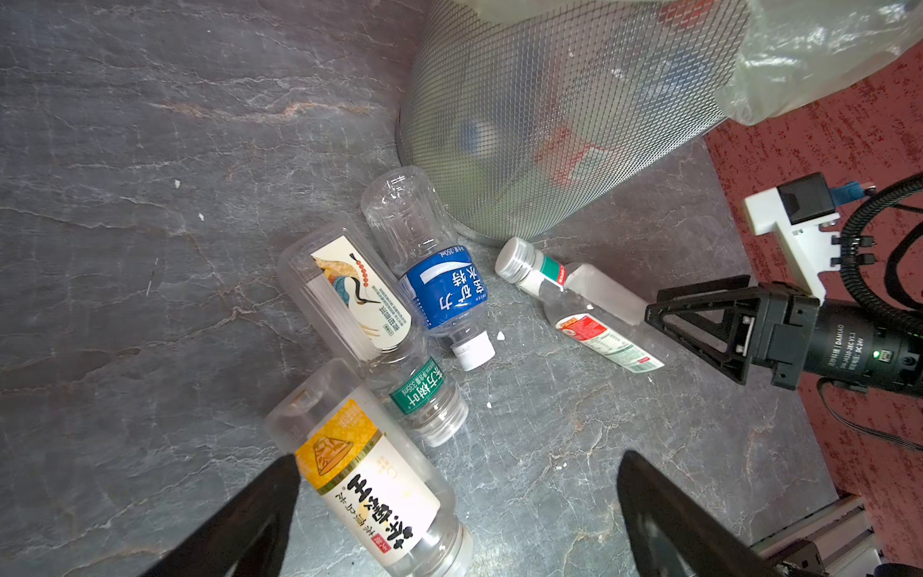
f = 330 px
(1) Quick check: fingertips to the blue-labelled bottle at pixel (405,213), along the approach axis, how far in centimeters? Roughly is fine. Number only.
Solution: 20
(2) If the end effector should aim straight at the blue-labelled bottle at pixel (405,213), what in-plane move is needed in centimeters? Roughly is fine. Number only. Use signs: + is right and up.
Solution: -4, 2
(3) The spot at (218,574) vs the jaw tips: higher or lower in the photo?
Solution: lower
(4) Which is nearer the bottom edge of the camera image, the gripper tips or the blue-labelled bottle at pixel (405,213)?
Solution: the gripper tips
